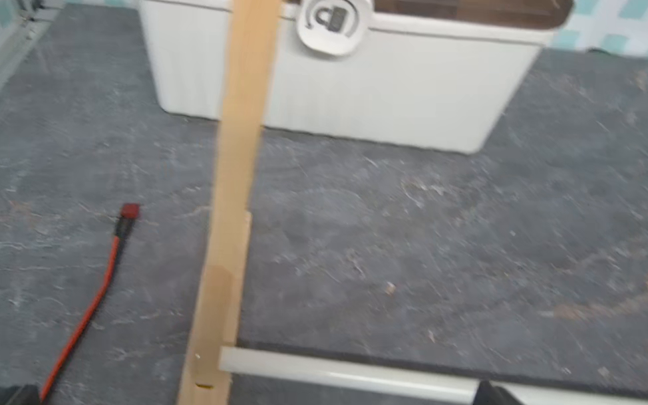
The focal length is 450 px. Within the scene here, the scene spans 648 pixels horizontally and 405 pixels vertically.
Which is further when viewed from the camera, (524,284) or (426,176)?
(426,176)

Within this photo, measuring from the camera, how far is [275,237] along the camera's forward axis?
35.2cm

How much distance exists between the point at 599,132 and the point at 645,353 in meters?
0.226

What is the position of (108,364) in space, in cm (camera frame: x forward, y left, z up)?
(27.2, 13.7, -9.5)

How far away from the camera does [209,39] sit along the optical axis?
33.2 centimetres

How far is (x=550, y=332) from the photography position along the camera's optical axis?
1.142ft

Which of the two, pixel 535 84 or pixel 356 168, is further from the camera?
pixel 535 84

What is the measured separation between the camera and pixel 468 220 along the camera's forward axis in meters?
0.397

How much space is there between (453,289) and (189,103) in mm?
260

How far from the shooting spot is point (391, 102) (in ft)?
1.243

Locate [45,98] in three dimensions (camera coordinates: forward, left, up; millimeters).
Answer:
(400, 278, 97)

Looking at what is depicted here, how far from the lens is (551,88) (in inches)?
21.05

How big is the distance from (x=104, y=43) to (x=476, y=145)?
1.321 ft

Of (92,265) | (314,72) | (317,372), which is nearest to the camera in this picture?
(317,372)

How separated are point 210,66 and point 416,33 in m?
0.161

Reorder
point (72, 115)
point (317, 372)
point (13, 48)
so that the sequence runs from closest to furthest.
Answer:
point (317, 372)
point (72, 115)
point (13, 48)

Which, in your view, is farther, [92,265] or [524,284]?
[524,284]

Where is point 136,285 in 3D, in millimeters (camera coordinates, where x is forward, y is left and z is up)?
(306, 135, -55)

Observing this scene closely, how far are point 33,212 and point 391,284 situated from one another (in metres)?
0.283

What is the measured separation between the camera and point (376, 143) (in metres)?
0.432

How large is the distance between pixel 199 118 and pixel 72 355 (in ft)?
0.740

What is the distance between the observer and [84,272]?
0.304 metres

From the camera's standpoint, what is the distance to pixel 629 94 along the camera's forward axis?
548 mm
